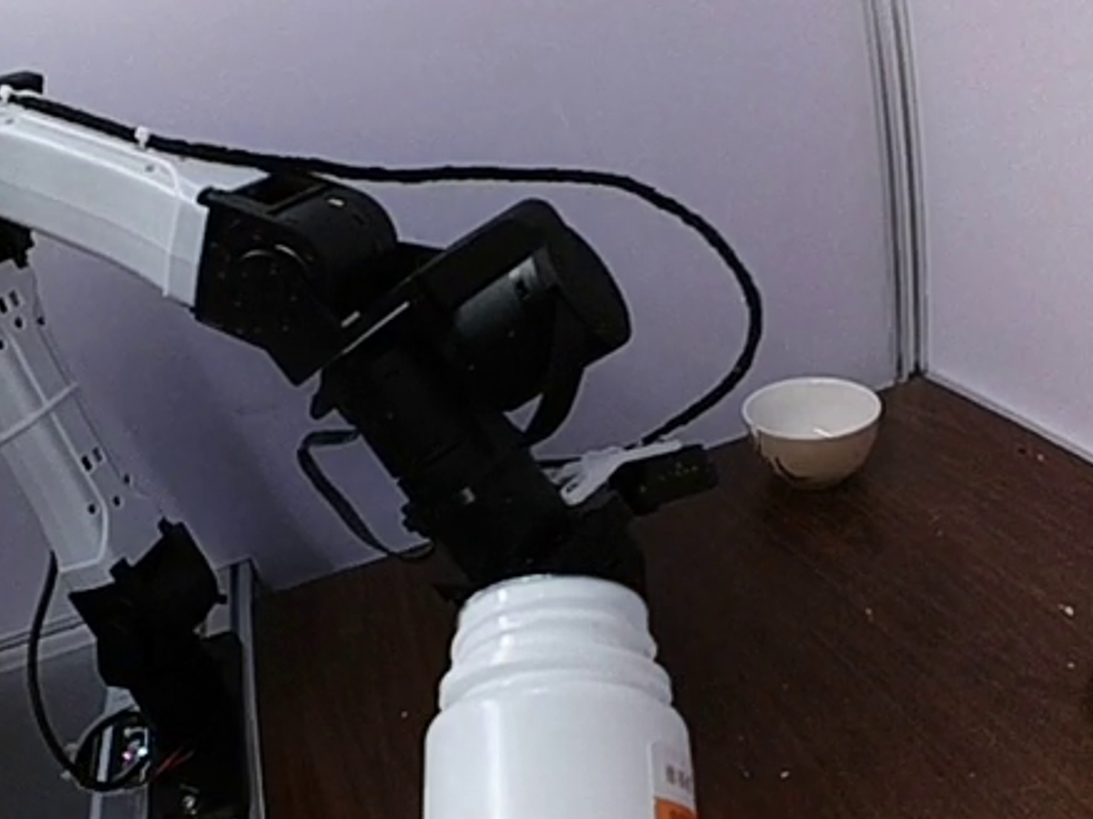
Do you know how wide the white bowl is in centimeters?
A grasp on the white bowl requires a jaw opening of about 10.1 cm.
Q: distance between the white bowl @ column 829, row 408 and the white bottle @ column 557, row 795 in centimeters?
The white bottle @ column 557, row 795 lies at a distance from the white bowl @ column 829, row 408 of about 66.6 cm.
What's nearer the camera in this picture, the white bottle @ column 557, row 795 or the white bowl?
Out of the white bottle @ column 557, row 795 and the white bowl, closest to the camera is the white bottle.
